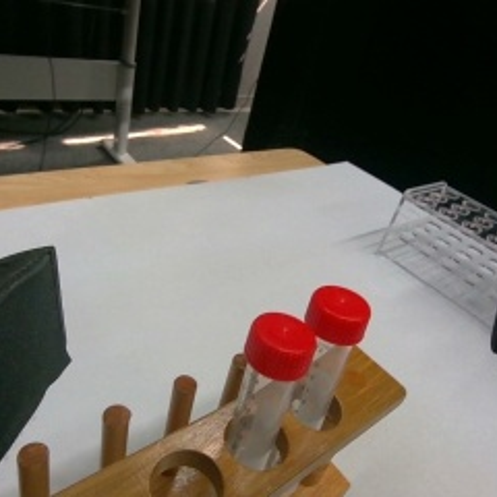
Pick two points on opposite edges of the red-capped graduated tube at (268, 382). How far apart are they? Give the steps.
Actual size ≈ 5.2 cm
Edges: (242, 462), (290, 316)
Size in the image = √((290 − 242)² + (462 − 316)²) = 154 px
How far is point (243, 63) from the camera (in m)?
2.675
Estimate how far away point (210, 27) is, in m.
2.356
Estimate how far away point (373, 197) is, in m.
0.582
